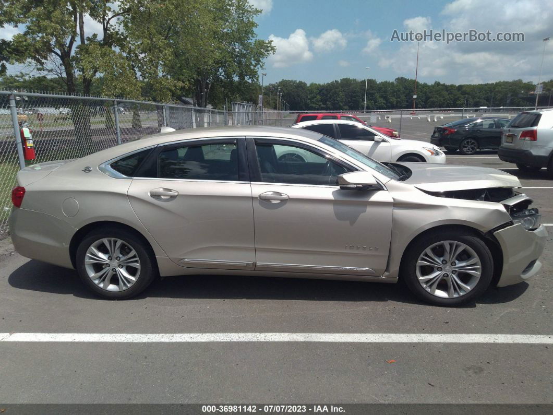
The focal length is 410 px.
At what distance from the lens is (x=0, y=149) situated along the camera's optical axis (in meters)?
6.45

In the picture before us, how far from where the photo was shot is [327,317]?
143 inches

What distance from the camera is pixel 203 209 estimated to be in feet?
12.3

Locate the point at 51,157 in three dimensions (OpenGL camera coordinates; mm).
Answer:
(-4177, 931, -7609)

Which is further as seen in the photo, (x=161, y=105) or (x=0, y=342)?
(x=161, y=105)

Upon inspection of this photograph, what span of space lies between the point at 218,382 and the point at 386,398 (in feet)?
3.61

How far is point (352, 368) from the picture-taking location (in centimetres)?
291

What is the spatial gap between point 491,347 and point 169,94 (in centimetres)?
1731

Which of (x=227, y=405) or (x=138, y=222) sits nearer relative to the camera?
(x=227, y=405)

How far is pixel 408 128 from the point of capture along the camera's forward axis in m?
29.9

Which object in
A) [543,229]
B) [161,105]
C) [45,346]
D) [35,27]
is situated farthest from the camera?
[35,27]

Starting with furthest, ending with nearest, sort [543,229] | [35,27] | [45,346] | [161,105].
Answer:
[35,27] → [161,105] → [543,229] → [45,346]

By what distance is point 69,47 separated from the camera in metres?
15.4

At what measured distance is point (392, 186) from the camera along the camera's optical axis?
3723 millimetres

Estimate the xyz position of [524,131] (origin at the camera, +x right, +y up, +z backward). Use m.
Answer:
(6.14, 1.87, -10.13)

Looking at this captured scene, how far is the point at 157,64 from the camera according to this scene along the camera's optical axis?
16969mm

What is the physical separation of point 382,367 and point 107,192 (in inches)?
111

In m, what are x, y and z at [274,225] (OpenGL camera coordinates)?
(-0.02, -0.17, -3.71)

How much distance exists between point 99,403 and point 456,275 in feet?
9.94

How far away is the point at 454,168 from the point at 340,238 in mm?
1757

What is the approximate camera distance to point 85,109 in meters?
8.05

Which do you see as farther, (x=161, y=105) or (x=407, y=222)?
(x=161, y=105)

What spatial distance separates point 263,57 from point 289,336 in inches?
1525
